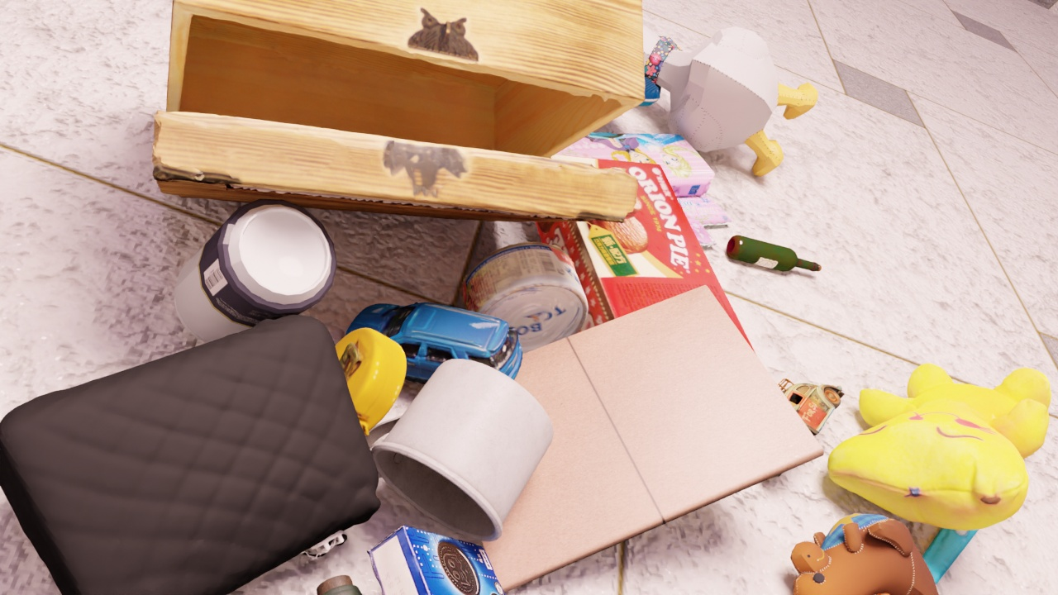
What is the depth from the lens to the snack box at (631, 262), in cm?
61.2
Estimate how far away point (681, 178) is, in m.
0.744
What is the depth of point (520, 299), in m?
0.524
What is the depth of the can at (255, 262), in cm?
44.9
